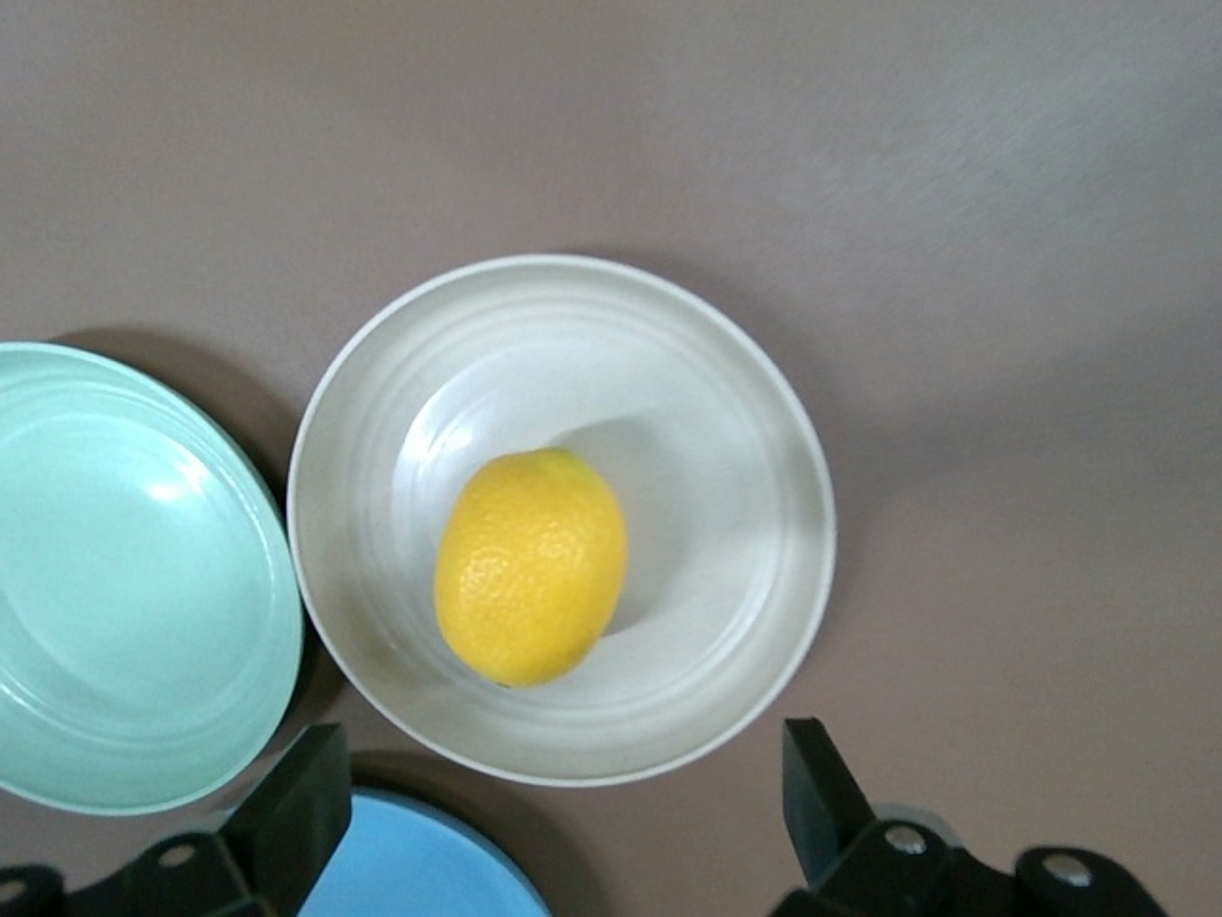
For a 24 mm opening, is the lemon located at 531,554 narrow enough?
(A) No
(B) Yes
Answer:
(A)
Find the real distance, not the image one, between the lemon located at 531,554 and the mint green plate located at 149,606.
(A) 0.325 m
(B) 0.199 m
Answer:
(B)
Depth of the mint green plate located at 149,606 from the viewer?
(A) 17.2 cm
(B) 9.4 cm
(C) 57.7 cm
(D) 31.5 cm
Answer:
(D)
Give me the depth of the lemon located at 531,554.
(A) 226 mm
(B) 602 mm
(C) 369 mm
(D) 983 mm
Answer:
(A)
